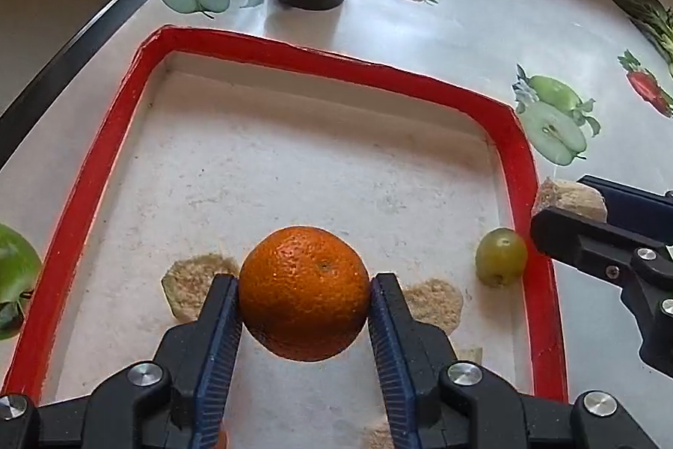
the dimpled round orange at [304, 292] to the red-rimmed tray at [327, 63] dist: 156 millimetres
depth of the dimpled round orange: 107 millimetres
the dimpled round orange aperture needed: 33 millimetres
